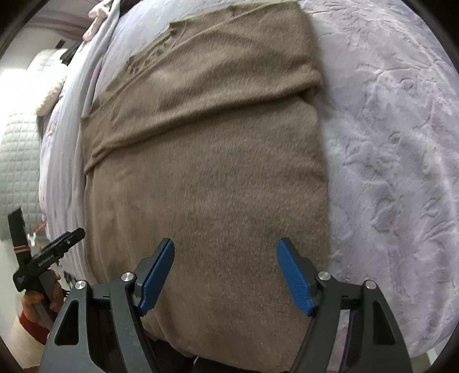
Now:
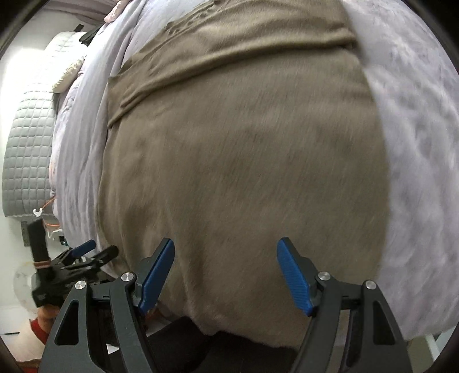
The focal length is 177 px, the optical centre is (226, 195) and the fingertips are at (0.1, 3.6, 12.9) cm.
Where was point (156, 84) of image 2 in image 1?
[116, 143]
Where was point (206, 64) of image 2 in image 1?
[155, 128]
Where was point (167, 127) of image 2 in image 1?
[129, 194]
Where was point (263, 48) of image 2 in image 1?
[206, 110]
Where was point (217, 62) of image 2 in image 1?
[164, 127]
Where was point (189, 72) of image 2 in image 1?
[142, 135]
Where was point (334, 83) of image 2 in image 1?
[279, 159]
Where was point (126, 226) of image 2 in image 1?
[111, 276]
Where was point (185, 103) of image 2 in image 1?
[141, 170]
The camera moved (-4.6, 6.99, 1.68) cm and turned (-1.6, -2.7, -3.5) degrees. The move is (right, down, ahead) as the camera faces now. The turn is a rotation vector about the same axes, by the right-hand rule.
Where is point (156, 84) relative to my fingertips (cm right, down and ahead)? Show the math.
Same point in image 1: (116, 143)
Lens distortion: too large to triangulate
Estimated depth ≈ 20.7 cm
Right of the camera ≈ -10.2 cm
Down from the camera ≈ -16.2 cm
Offset = (right, down, depth) − fingertips = (-10.2, -16.2, 20.7) − (0.1, 3.6, 12.9) = (-10.3, -19.8, 7.8) cm
Is that point where the fingertips would close? no
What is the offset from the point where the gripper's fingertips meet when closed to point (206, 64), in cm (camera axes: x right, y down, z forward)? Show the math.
Same point in image 1: (155, 128)
Lens distortion: too large to triangulate
Estimated depth ≈ 16.7 cm
Right of the camera ≈ -2.3 cm
Down from the camera ≈ -15.6 cm
Offset = (right, down, depth) − fingertips = (-2.3, -15.6, 16.7) − (0.1, 3.6, 12.9) = (-2.4, -19.2, 3.8) cm
Is that point where the fingertips would close? no
